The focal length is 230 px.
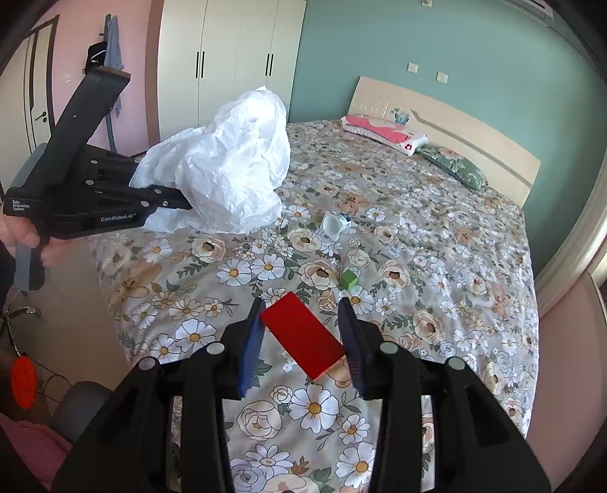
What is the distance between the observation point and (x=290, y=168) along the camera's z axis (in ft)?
3.089

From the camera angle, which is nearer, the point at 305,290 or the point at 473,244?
the point at 305,290

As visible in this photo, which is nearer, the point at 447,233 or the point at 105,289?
the point at 105,289

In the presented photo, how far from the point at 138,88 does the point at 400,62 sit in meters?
2.571

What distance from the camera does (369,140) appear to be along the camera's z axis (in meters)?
1.559

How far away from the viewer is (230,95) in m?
1.888

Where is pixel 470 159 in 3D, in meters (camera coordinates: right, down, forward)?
(1.336, -0.703, 1.373)

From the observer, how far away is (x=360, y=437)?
0.266 metres

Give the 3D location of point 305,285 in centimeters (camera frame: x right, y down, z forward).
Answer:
(0.9, 8.0, 50.1)

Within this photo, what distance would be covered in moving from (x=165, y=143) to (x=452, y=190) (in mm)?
1413

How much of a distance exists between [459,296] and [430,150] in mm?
1280

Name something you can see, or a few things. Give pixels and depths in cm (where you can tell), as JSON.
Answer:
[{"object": "small clear cup", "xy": [334, 226]}, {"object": "red block", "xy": [301, 335], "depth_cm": 9.4}, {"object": "bed", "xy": [436, 242], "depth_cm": 69.6}]

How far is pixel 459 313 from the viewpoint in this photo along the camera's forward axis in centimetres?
48.2

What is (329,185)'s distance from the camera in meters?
0.860

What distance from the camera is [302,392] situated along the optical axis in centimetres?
32.3

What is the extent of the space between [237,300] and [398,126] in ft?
5.912

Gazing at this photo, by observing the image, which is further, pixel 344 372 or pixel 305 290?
pixel 305 290

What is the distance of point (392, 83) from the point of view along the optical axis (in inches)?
62.59
